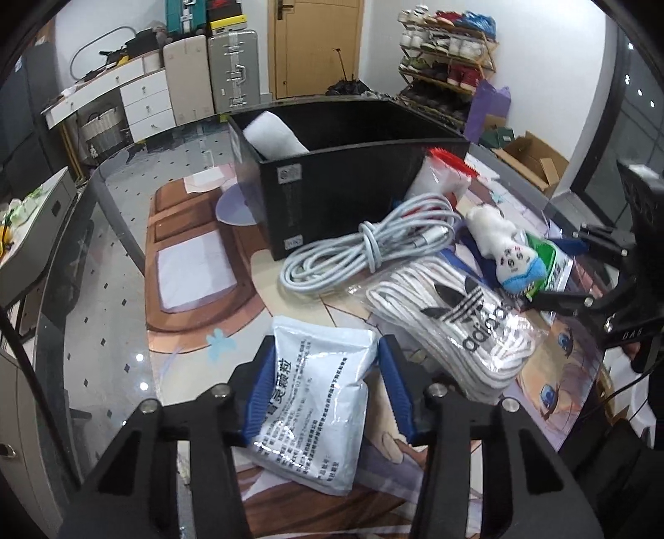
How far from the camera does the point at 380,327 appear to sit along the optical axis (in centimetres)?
14.5

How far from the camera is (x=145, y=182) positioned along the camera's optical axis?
1049 mm

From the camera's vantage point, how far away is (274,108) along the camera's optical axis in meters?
0.189

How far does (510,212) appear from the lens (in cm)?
24.0

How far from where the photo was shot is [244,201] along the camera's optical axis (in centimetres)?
21.3

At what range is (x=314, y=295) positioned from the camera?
15.7cm

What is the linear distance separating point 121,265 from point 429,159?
3.305 ft

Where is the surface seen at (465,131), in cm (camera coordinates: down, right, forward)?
(-85.7, 80.1, 118.2)

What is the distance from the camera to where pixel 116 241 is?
2.558 feet

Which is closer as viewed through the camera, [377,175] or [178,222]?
[377,175]

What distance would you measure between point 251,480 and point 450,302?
5.37 inches

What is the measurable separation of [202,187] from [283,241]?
0.142m

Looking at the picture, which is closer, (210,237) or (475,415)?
(475,415)

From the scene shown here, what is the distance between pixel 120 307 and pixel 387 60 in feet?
8.635

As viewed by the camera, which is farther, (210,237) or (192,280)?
(210,237)

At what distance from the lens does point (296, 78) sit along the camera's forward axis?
1.856 m

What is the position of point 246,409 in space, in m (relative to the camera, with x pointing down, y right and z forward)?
(0.042, -0.027, 0.069)
